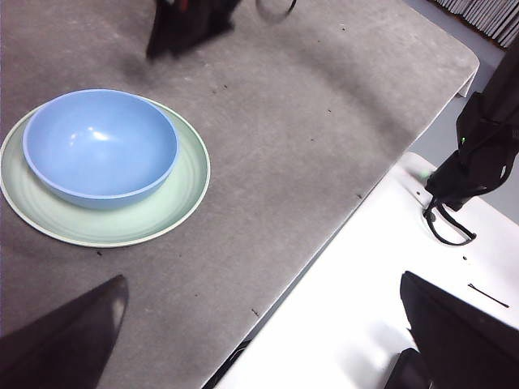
The blue bowl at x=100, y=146 right of the gripper? Answer yes or no. No
My fingers vs the green plate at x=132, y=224: how far apart, left to right, in cm? No need to be exact. Don't use digits. Left by thirteen centimetres
How far should the end effector advance along its axis to be level with the green plate, in cm? No need to be exact. Don't use digits. Twenty-three centimetres
